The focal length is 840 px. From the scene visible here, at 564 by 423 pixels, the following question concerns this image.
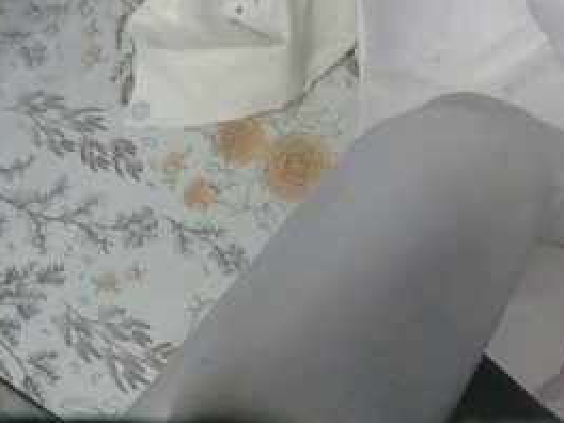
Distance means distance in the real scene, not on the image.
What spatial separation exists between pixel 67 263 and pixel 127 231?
0.128 feet

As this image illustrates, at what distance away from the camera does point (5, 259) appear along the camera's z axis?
1.677ft

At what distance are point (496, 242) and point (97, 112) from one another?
0.46 metres

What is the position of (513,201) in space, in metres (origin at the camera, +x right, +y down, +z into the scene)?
(0.026, -0.001, 0.091)

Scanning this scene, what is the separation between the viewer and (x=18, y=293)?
0.50 metres

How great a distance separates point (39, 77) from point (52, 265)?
0.13 meters

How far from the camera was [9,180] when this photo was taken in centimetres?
52.8

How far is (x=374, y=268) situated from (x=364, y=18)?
1.348ft

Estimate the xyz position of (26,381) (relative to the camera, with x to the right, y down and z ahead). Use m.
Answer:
(-0.137, 0.092, 0.482)

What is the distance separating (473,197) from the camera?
0.09m

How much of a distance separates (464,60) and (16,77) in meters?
0.28

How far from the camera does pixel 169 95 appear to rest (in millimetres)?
512

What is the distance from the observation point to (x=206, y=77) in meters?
0.51

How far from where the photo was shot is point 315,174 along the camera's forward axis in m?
0.47

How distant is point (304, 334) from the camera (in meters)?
0.08

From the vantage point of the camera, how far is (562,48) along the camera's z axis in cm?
43.8

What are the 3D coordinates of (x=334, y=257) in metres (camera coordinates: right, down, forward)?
(0.005, 0.005, 0.083)
